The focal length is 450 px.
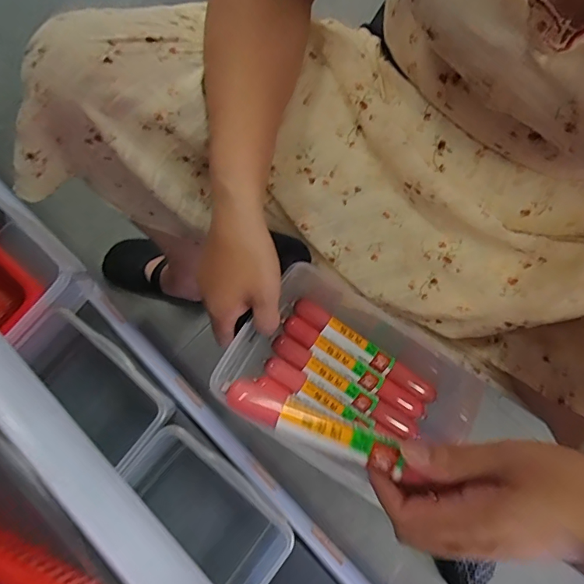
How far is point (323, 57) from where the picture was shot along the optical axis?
0.429 m

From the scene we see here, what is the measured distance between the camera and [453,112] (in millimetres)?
363

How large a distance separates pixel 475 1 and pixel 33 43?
1.138 feet

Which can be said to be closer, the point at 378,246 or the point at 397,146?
the point at 397,146

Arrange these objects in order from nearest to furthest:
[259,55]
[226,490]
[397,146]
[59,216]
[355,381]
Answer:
[259,55] < [397,146] < [355,381] < [226,490] < [59,216]

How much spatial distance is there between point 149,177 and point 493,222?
0.309 meters

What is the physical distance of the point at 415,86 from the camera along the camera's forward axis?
38.9cm

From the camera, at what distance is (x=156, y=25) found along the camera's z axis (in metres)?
0.382

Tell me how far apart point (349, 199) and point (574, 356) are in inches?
10.03

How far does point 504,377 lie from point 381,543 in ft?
1.341

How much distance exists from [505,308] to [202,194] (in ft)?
1.020

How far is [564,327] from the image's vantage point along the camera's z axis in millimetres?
415

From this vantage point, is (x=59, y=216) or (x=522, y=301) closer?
(x=522, y=301)

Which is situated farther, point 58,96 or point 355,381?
point 355,381

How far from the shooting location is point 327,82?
43.7cm

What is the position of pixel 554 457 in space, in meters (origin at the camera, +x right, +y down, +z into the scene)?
(0.142, 0.090, 0.243)

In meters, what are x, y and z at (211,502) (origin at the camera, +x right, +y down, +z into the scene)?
(-0.108, 0.281, 0.598)

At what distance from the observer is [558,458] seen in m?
0.242

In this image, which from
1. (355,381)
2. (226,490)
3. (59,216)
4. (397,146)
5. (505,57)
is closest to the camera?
(505,57)

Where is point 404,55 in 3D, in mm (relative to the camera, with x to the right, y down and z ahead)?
(97, -203, 385)

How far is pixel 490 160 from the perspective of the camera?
37.2 cm

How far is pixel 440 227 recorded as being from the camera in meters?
0.430

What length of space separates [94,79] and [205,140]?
99mm
